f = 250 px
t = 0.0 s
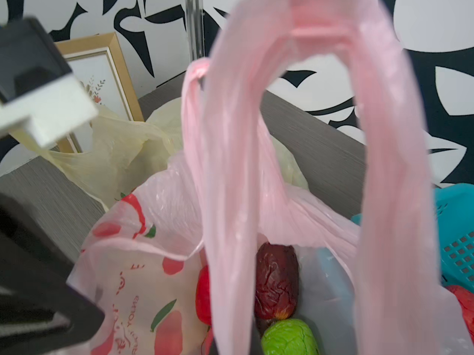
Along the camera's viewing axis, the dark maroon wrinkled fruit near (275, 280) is 28 centimeters out.
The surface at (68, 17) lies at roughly 45 centimeters from the camera.
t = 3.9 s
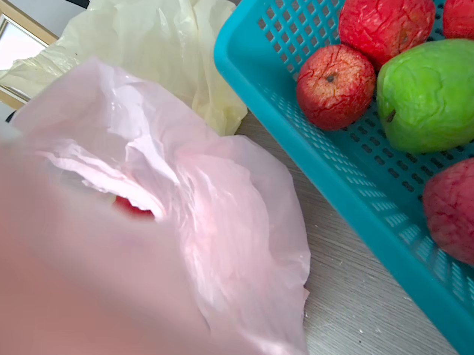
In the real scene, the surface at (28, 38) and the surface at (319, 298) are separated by 55 centimeters, point to point.
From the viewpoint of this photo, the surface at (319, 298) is 23 centimeters away.
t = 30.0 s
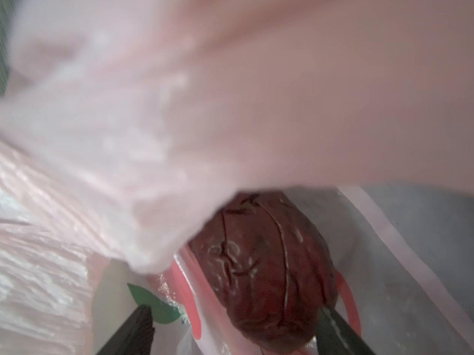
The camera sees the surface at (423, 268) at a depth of 13 centimeters.
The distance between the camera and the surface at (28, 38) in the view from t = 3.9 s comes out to 42 centimeters.
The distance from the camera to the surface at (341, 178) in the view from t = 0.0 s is 47 centimeters.
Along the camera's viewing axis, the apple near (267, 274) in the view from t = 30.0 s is 10 centimeters out.
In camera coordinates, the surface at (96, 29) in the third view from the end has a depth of 50 centimeters.
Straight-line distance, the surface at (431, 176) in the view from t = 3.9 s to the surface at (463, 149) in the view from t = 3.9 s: 3 centimeters.
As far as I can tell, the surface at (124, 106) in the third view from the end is 44 centimeters from the camera.
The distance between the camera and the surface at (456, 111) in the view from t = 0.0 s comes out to 41 centimeters.
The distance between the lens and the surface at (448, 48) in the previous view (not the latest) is 15 centimeters.
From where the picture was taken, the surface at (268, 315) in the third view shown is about 10 centimeters away.
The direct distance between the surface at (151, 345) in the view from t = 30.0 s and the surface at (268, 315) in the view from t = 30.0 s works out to 5 centimeters.
